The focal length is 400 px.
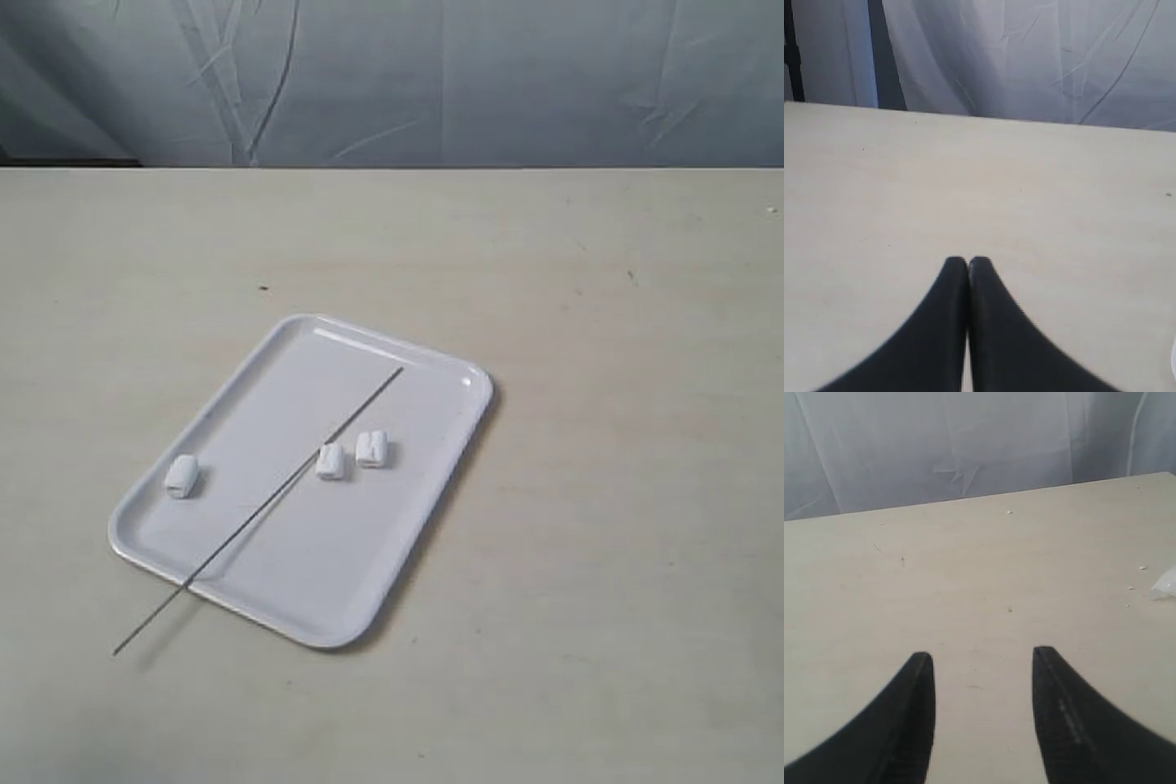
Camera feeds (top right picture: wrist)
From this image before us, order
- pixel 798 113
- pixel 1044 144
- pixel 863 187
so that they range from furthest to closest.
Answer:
pixel 798 113 > pixel 1044 144 > pixel 863 187

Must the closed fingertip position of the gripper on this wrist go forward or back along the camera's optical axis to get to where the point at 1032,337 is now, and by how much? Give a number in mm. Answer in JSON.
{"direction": "back", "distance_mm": 44}

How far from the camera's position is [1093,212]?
46.9 cm

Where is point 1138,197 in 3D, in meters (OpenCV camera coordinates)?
(0.192, 0.001, 0.500)

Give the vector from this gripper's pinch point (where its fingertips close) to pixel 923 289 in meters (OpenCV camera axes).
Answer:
(-0.048, 0.057, 0.240)

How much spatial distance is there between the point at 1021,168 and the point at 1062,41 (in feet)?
1.082

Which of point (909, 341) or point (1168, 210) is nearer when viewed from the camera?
point (909, 341)

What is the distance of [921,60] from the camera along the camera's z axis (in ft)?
2.864

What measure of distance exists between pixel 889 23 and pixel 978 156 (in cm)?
47.8

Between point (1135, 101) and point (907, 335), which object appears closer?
point (907, 335)

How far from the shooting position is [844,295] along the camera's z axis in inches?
13.87

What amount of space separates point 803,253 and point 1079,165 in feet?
1.198

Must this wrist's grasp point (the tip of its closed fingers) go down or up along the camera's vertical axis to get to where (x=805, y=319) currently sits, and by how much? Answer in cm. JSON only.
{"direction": "down", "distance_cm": 7.4}

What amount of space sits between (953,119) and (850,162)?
205 millimetres

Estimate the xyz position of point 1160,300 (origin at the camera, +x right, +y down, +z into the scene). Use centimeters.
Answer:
(15.8, 9.0, 36.5)

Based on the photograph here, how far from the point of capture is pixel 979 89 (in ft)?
2.769

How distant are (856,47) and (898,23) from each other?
0.195 meters

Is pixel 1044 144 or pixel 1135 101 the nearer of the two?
pixel 1044 144

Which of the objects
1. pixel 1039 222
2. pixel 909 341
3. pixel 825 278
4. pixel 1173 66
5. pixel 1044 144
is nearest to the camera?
pixel 909 341

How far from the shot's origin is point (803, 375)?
0.290 m

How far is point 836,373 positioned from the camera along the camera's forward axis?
293mm

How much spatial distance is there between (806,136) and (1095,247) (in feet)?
1.465

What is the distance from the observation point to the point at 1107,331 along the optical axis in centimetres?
33.5

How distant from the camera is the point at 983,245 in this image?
41.5 centimetres

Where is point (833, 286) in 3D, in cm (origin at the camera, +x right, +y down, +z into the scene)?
(-13.1, 8.0, 35.9)

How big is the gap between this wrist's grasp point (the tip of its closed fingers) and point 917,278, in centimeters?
26.2

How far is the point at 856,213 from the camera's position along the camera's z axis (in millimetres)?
449
